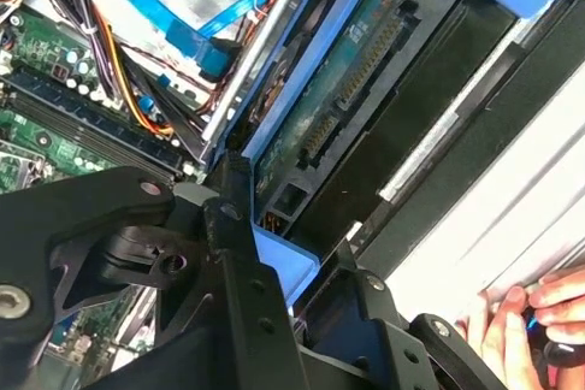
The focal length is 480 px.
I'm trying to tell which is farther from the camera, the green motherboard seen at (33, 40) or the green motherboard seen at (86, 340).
green motherboard seen at (86, 340)
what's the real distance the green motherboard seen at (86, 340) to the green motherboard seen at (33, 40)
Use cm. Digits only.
25.5
